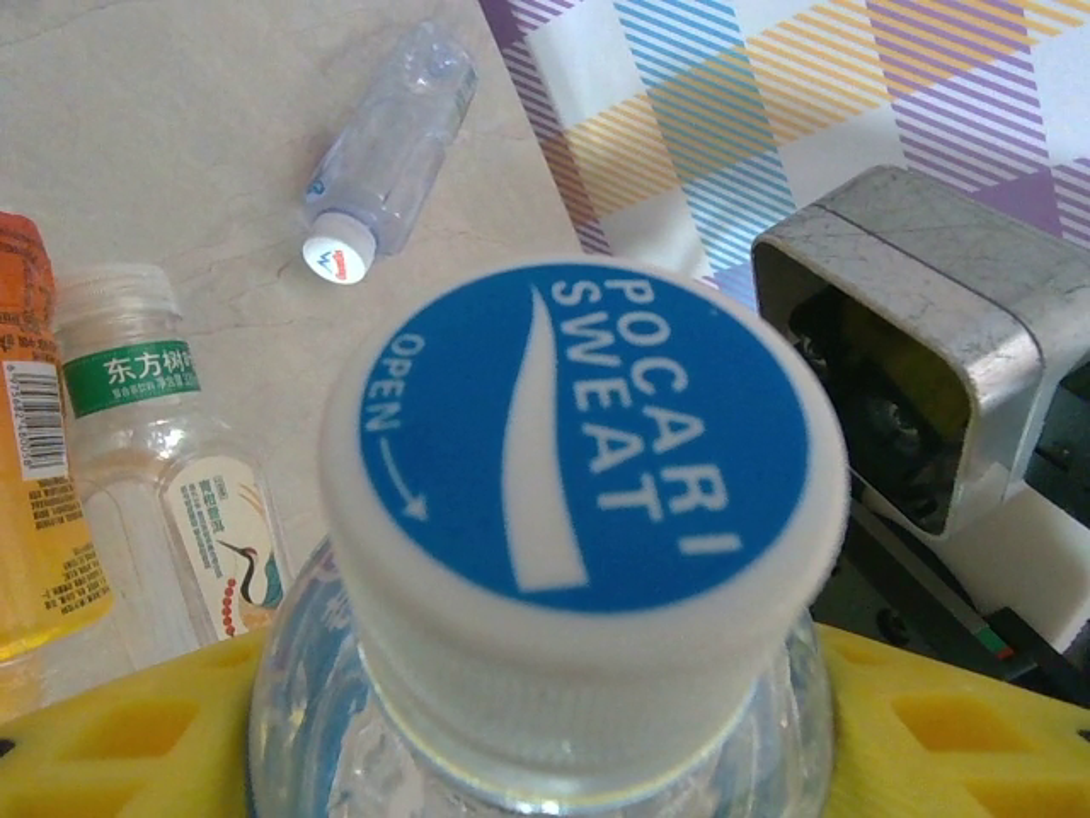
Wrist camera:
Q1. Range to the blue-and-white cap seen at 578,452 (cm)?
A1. Approx. 5.4 centimetres.

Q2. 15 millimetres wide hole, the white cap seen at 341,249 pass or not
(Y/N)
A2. N.

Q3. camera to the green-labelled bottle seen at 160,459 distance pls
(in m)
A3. Approx. 0.216 metres.

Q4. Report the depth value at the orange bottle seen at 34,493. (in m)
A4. Approx. 0.182 metres.

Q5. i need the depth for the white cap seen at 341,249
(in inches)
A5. Approx. 12.6 inches.

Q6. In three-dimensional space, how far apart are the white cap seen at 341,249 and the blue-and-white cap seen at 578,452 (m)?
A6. Approx. 0.293 metres.

